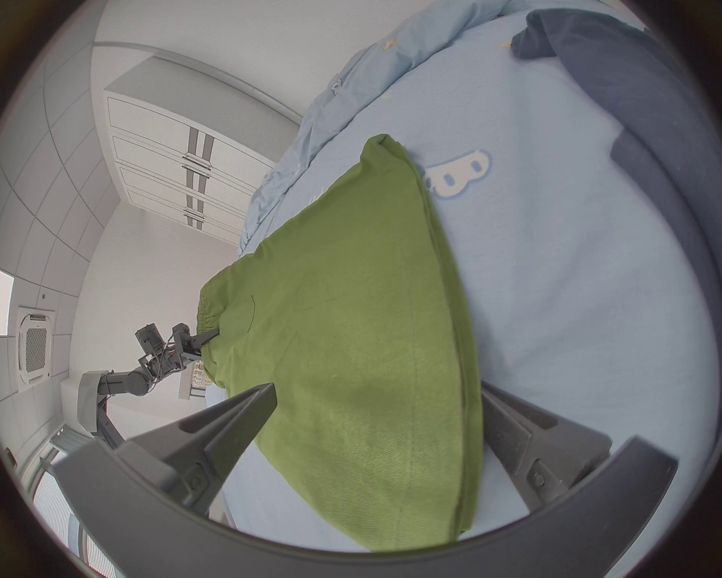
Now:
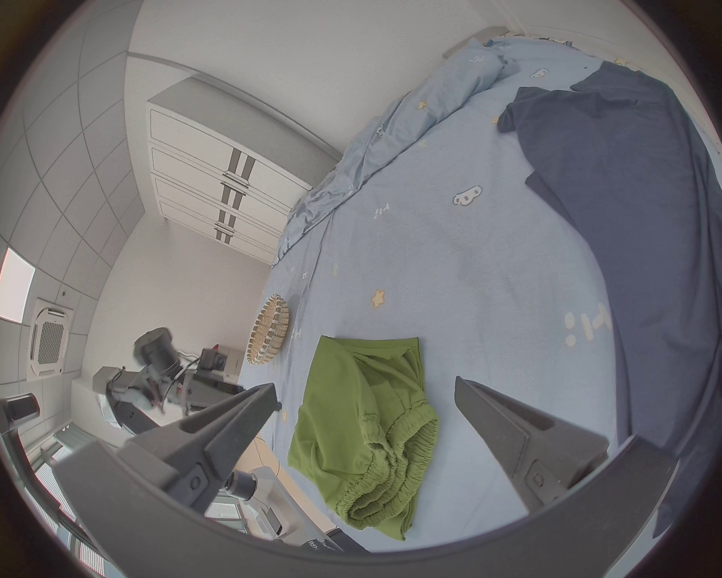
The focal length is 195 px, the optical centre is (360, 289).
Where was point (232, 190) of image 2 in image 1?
[195, 173]
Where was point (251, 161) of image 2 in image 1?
[210, 141]
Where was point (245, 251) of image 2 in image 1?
[218, 236]
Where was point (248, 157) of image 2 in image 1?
[207, 136]
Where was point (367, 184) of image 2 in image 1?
[316, 159]
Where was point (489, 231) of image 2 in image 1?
[505, 298]
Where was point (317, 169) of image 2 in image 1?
[286, 144]
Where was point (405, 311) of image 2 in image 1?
hidden
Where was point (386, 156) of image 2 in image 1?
[339, 119]
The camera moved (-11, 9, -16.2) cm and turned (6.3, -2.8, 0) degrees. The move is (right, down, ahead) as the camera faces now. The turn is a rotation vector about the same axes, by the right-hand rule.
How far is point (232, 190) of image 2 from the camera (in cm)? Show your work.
Match in image 1: (195, 173)
Lens distortion: too large to triangulate
Depth by eye ≈ 138.1 cm
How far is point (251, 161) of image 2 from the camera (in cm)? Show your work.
Match in image 1: (210, 141)
Lens distortion: too large to triangulate
Depth by eye ≈ 113.8 cm
